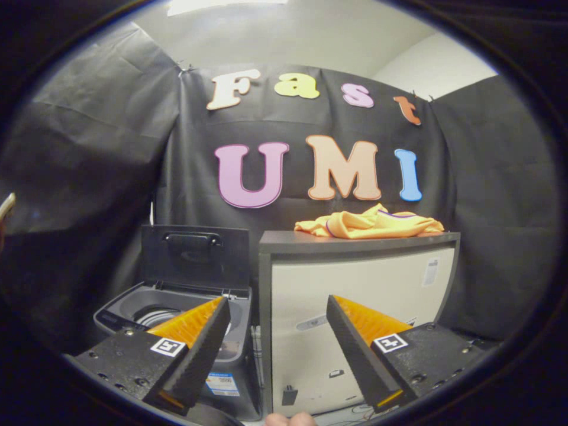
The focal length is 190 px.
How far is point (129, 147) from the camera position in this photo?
18.22 inches

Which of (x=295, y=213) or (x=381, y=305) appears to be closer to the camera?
(x=381, y=305)

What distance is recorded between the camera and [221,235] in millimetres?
511

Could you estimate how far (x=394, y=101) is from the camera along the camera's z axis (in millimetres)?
848

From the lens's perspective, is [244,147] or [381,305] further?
[244,147]

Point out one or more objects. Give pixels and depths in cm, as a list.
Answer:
- white cabinet (360, 284): 23.0 cm
- crumpled shirt (370, 224): 28.7 cm
- top-loading washing machine (176, 307): 45.3 cm

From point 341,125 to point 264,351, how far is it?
3.079ft

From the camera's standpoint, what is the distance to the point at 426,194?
0.805m

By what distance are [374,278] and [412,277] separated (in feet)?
0.249

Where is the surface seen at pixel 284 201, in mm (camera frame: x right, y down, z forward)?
(1, -52, 755)

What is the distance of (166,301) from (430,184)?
128.6 centimetres

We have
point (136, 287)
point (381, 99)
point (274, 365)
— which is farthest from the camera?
point (381, 99)

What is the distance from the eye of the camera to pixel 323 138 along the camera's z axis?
2.461 ft

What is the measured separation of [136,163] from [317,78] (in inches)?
38.73

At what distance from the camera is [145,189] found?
0.595 m

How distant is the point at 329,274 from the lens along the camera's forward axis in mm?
227

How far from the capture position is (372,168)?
77.1 cm

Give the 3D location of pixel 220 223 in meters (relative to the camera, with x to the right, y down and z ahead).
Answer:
(-0.255, 0.046, 0.747)
